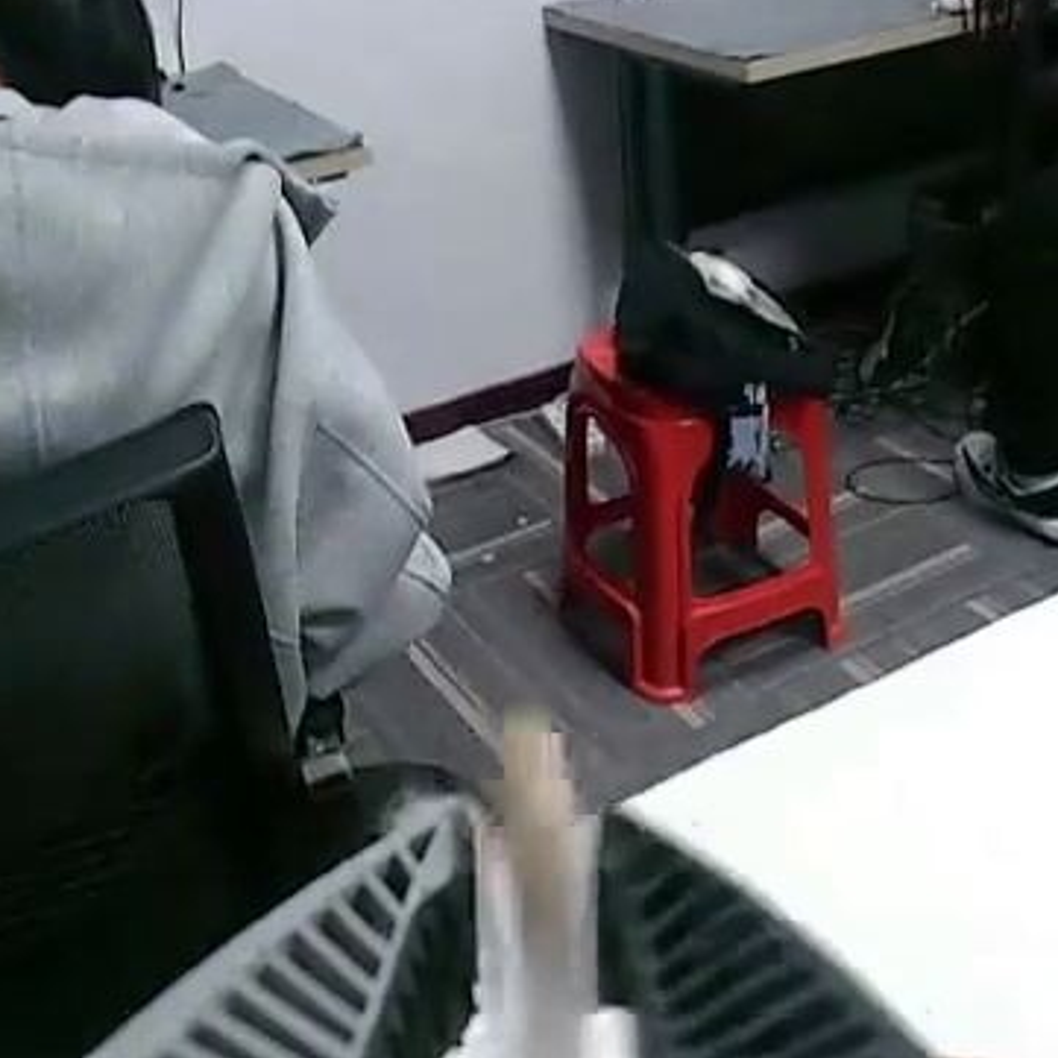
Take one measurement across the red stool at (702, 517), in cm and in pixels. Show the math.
True span ≈ 36.4 cm
Opposite edges: (567, 517), (830, 517)
Span in pixels = 830 - 567 = 263 px
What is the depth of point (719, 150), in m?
2.267
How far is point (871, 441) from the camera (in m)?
2.267
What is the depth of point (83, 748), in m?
0.708
